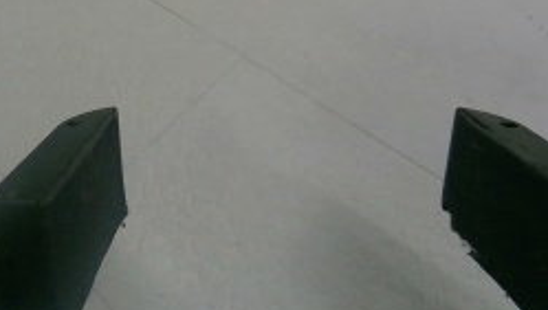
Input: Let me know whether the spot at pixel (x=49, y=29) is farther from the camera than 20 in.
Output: No
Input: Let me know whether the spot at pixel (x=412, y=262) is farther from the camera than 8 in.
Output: No
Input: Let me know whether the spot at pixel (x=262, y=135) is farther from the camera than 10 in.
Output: No
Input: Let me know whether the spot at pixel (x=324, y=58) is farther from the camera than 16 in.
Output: No
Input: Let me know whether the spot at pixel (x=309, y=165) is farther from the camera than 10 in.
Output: No
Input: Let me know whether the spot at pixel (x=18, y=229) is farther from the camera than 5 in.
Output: No
